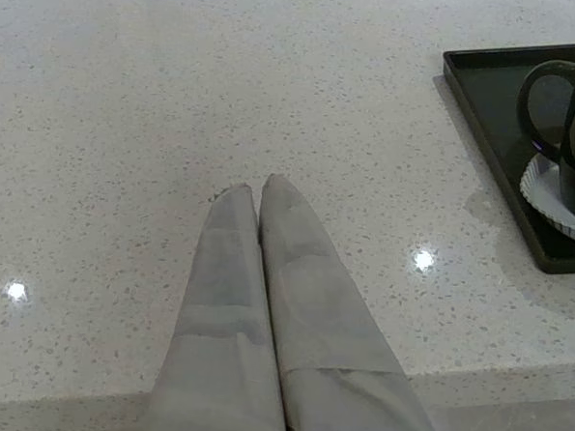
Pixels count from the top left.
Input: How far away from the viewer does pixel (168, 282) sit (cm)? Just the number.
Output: 39.2
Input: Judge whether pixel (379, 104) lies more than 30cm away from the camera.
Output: yes
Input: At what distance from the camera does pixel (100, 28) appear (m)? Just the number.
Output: 0.662
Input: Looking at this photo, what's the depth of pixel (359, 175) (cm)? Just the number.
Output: 47.5
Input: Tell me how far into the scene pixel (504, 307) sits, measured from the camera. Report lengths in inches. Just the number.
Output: 15.0
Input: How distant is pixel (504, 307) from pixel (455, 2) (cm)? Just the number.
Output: 41.2
